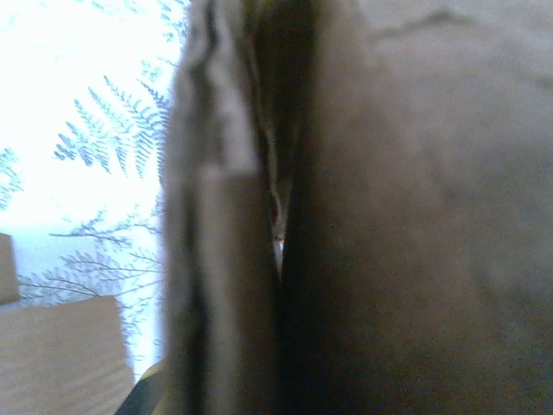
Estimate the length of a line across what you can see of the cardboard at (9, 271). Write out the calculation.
Actual size ≈ 3.7 cm
Edges: (9, 235), (9, 302)
Apparent size = 302 - 235 = 67 px
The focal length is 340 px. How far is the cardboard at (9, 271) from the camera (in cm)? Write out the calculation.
Depth = focal length * actual size / apparent size = 340 * 3.7 / 67 = 18.8 cm
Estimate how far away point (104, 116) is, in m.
0.26
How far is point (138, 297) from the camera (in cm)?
23.9
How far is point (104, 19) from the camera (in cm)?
28.7
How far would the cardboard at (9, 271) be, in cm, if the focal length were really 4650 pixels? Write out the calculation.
Depth = focal length * actual size / apparent size = 4650 * 3.7 / 67 = 256.8 cm
